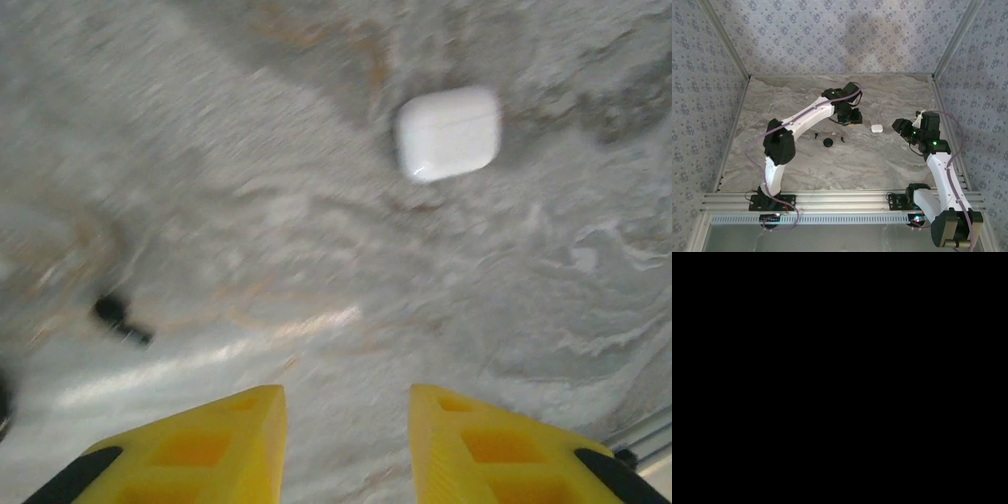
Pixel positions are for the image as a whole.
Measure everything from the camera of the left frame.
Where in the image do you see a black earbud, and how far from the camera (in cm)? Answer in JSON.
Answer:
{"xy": [121, 318], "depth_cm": 18.9}

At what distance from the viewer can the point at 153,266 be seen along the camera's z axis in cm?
19.3

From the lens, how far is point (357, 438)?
0.890 ft

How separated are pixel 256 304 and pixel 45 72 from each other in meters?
0.134

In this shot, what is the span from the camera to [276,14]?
184 mm

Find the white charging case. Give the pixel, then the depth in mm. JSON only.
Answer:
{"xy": [448, 133], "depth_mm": 210}

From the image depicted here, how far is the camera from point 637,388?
39.0 cm

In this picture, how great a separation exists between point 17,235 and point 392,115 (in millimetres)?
181

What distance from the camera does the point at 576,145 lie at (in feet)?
0.901

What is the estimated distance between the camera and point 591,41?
0.256m

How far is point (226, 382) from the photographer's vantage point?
224mm

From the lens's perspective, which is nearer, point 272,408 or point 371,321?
point 272,408

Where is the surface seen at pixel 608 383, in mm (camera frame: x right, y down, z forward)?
(242, 119, 368)

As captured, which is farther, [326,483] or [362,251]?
[326,483]

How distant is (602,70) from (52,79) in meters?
0.307

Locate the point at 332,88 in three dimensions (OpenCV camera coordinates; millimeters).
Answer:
(-4, -81, 202)

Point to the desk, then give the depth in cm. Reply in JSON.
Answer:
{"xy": [264, 232], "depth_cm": 20.9}

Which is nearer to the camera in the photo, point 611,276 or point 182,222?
point 182,222

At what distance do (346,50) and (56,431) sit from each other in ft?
0.760

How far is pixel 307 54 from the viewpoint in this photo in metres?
0.194
